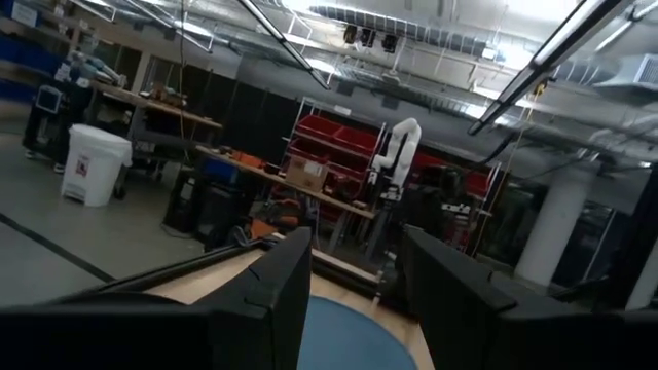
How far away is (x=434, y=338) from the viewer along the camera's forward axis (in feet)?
0.27

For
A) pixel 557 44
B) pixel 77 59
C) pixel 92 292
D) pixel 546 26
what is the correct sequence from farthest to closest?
pixel 77 59, pixel 546 26, pixel 557 44, pixel 92 292

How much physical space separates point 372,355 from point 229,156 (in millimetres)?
3120

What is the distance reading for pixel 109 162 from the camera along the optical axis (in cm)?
294.9

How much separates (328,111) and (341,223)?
2.21 metres

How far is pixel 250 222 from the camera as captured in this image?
311.2cm

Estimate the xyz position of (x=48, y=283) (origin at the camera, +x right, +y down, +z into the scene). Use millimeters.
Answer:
(-1518, 510, 1771)

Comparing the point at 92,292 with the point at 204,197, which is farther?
the point at 204,197

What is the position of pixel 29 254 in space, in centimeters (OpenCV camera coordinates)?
(-179.9, 39.3, 196.3)

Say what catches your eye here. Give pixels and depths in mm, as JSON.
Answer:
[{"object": "blue plate", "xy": [344, 334], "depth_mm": 552}]

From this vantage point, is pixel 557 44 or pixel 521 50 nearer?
pixel 557 44

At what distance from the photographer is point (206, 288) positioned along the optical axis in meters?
0.55

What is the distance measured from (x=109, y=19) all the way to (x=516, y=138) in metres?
5.91

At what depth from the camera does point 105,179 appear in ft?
9.77

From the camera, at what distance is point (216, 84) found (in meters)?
4.67

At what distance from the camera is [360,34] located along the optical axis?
4107mm

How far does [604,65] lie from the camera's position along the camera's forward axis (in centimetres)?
297.7

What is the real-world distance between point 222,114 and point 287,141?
100.6 centimetres
